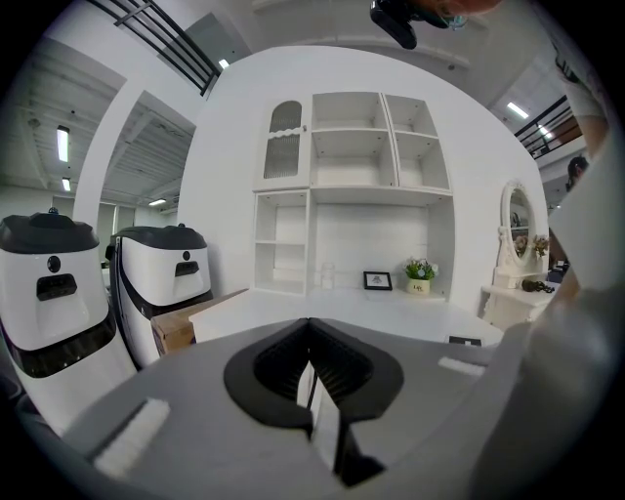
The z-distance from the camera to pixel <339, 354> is 7.3 cm.
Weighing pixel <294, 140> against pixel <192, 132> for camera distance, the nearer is pixel <294, 140>.
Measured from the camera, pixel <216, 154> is 108.1 cm away.
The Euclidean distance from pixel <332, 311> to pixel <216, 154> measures 154.0 cm.
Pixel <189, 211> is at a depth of 115.6 cm.
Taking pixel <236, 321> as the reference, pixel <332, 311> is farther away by 11.8 cm.
